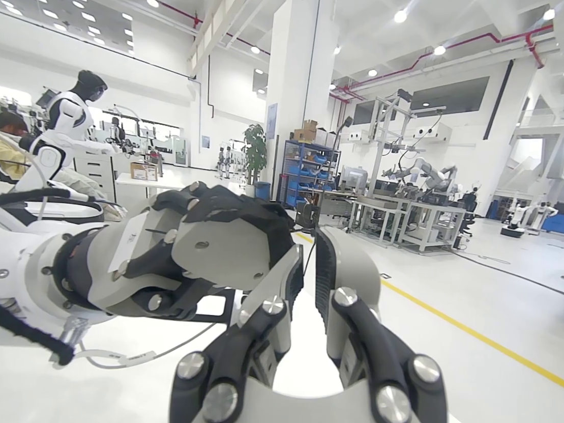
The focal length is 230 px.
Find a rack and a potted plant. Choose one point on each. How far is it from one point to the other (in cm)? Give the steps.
Rack: at (299, 168), depth ≈ 501.5 cm
Potted plant: at (254, 134), depth ≈ 526.3 cm
Offset in the image plane ≈ 137.8 cm
Depth offset = 526.3 − 501.5 = 24.8 cm
Distance = √(offset in the image plane² + depth offset²) = √(137.8² + 24.8²) = 140.0 cm
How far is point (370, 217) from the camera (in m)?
4.467
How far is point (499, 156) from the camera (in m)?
5.214
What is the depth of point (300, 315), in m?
0.563
